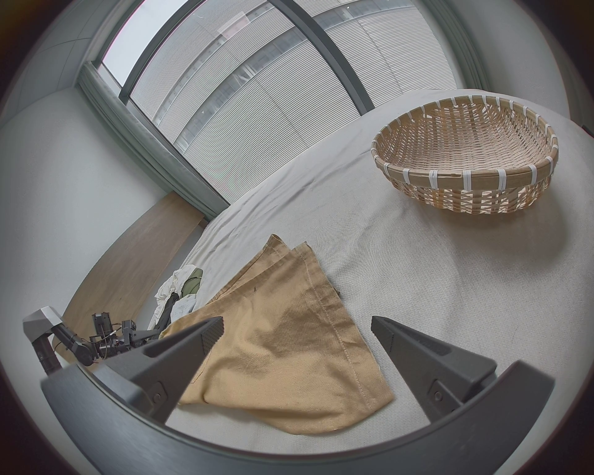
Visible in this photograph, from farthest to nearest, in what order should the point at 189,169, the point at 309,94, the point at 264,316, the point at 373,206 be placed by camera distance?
the point at 189,169, the point at 309,94, the point at 373,206, the point at 264,316

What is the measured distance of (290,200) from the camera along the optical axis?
491 mm

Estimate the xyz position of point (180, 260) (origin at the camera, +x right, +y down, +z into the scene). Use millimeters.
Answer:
(-886, 175, 1061)

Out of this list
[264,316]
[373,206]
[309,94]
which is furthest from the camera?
[309,94]

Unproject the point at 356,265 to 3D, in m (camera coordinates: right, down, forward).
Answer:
(0.079, 0.035, 0.200)

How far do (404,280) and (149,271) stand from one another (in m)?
1.28

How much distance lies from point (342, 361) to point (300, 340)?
0.06 meters

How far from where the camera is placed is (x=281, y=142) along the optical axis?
111.2cm

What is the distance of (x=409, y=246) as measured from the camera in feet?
0.54

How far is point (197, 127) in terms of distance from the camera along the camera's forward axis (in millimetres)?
1027

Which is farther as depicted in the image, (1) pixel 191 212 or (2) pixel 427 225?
(1) pixel 191 212

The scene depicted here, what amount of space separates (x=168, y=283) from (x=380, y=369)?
2.688 feet

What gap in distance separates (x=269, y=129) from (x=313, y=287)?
124.0cm

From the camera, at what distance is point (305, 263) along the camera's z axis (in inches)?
9.63

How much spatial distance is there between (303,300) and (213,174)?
1.48m

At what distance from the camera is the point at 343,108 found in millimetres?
932

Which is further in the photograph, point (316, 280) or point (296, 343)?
point (316, 280)

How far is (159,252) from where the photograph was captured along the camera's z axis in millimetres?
922

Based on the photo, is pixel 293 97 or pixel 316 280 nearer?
pixel 316 280

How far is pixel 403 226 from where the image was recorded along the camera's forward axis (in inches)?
7.31

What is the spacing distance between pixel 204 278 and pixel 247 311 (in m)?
0.41

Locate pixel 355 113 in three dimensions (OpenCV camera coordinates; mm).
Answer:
(439, -906, 948)

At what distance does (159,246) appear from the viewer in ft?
3.09
